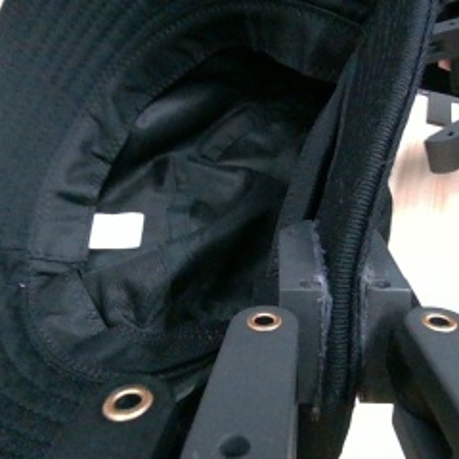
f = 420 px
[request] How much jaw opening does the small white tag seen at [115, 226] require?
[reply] Around 3.0 cm
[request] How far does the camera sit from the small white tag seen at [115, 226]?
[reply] Around 25.1 cm
